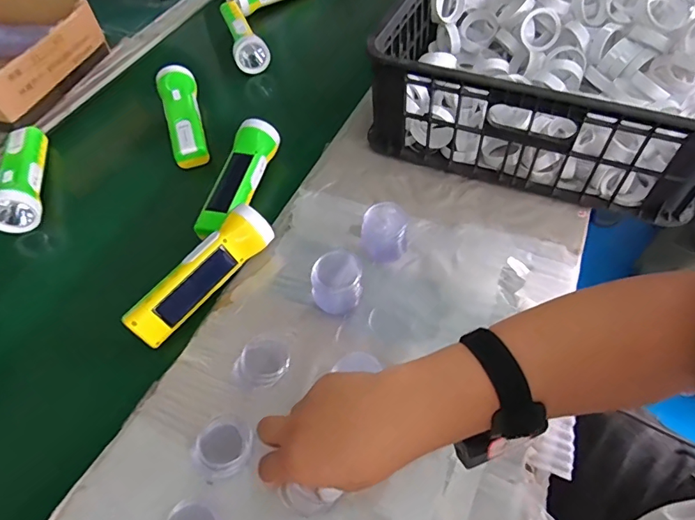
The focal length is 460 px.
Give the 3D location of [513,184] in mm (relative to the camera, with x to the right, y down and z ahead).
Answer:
(202, -92, 551)

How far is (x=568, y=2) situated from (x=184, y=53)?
77.2cm

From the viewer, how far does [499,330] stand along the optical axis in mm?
312

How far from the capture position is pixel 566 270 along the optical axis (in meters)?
0.48

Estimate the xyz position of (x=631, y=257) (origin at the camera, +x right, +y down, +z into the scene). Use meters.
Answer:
(0.908, -0.008, 1.429)

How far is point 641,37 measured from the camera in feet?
1.84

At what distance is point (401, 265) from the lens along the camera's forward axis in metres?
0.50

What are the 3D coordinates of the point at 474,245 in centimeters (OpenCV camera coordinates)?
(14.2, -1.6, 50.6)

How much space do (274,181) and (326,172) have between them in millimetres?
76

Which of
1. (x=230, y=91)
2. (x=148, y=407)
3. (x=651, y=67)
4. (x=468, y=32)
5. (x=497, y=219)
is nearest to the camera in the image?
(x=148, y=407)

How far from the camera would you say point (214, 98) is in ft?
3.59

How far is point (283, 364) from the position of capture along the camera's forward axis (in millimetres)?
442

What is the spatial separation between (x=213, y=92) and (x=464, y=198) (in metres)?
0.77

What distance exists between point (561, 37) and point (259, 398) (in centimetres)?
58.1

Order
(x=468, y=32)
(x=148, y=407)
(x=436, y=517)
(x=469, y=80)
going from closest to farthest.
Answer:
(x=436, y=517) → (x=148, y=407) → (x=469, y=80) → (x=468, y=32)

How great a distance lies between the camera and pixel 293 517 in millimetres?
364

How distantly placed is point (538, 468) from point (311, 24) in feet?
4.15

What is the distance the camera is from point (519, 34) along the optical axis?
624 mm

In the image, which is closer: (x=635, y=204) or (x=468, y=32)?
(x=635, y=204)

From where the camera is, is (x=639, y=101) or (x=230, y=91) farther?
(x=230, y=91)

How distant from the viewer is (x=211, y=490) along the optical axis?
37.3cm

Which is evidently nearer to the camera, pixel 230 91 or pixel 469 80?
pixel 469 80

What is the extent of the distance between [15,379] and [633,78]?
1.17 m
